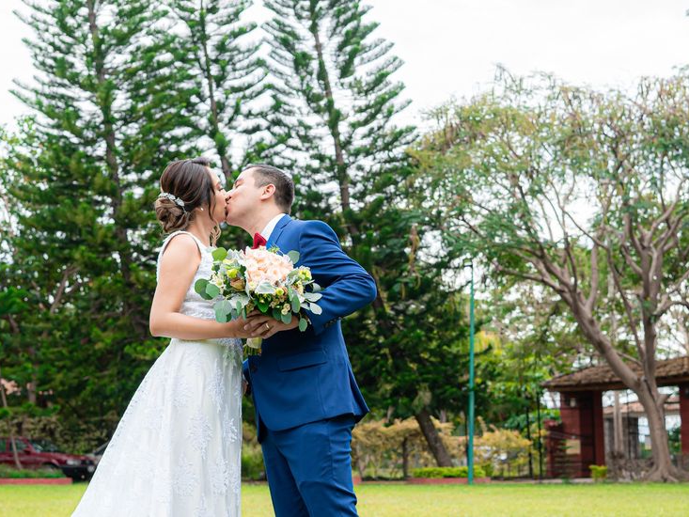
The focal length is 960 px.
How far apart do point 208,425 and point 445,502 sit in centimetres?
924

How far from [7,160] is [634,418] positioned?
1948 centimetres

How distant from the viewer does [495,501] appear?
40.9ft

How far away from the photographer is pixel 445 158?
19.9 m

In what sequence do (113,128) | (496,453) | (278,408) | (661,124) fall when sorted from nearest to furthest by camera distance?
1. (278,408)
2. (661,124)
3. (113,128)
4. (496,453)

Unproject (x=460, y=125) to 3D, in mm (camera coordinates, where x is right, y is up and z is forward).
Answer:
(2484, 2857, 20499)

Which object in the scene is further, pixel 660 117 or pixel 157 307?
pixel 660 117

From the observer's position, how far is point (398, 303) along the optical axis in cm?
2208

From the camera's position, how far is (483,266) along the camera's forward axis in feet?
68.0

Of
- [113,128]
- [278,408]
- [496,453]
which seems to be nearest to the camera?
[278,408]

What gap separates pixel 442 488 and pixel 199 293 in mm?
14650

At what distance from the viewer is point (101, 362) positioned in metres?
22.4

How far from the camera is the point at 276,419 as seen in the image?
3.16 meters

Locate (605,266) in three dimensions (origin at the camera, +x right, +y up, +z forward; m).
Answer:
(7.29, -0.22, 26.50)

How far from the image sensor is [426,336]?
22095mm

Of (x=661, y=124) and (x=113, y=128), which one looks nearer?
(x=661, y=124)

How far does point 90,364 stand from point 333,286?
1945 centimetres

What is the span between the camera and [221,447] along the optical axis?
11.6 ft

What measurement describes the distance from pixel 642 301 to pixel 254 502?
1037cm

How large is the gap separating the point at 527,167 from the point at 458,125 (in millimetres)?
2474

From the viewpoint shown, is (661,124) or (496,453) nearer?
(661,124)

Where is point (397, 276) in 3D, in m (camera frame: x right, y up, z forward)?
(1.17, -0.41, 21.27)

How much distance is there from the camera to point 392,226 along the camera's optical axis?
21.4 metres
